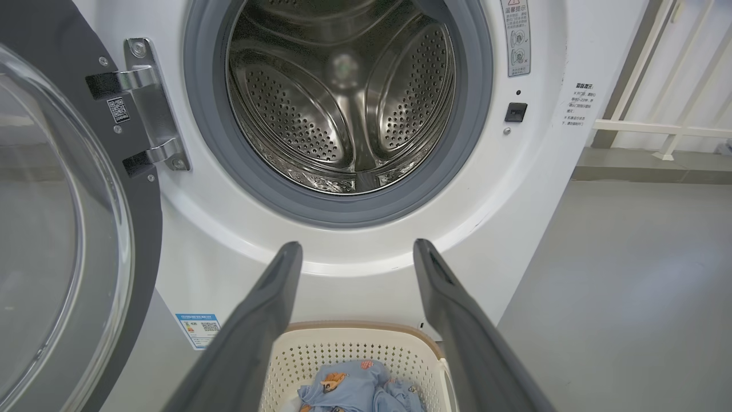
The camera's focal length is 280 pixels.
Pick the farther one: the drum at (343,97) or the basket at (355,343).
The drum.
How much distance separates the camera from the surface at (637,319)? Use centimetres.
About 62.4 centimetres.
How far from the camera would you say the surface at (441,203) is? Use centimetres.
About 38.6 centimetres.
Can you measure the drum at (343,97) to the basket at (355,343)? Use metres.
About 0.474 metres.
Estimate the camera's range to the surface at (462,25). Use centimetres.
About 27.2 centimetres.
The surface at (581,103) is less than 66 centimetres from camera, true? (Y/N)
Y.
